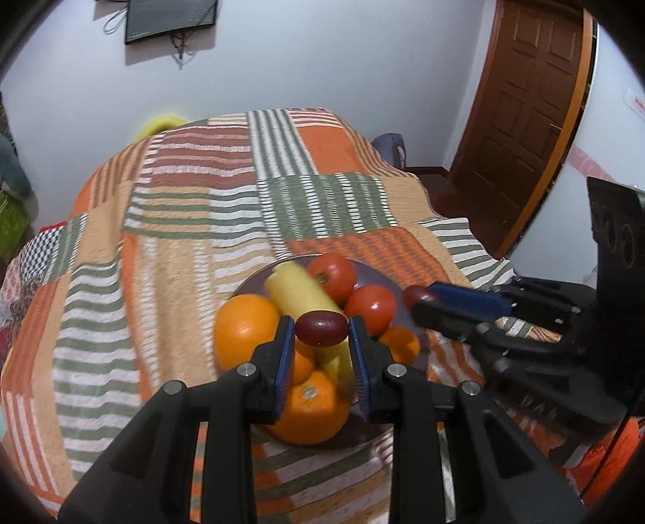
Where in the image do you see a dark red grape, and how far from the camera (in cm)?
[321, 328], 11.4 cm

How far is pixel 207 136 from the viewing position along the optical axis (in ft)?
1.300

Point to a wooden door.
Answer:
(528, 108)

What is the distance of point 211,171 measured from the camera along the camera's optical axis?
35.5 cm

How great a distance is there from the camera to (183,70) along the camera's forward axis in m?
0.707

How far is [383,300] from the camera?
0.677 feet

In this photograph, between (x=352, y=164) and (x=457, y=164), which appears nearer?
(x=352, y=164)

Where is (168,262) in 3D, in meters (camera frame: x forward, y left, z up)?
(0.243, 0.177, -0.003)

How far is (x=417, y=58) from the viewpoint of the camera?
3.599 feet

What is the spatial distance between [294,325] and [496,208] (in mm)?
2063

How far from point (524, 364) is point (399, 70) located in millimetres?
1652

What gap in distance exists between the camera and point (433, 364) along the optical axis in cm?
20.4

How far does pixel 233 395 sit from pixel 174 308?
0.628ft

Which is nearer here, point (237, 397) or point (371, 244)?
point (237, 397)

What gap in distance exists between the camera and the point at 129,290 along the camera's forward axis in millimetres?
191

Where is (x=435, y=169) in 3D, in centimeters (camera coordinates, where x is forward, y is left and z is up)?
(196.1, -100.0, 80.9)

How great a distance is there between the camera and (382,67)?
1.096m

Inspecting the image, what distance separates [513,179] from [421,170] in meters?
0.796

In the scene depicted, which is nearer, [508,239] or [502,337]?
[502,337]
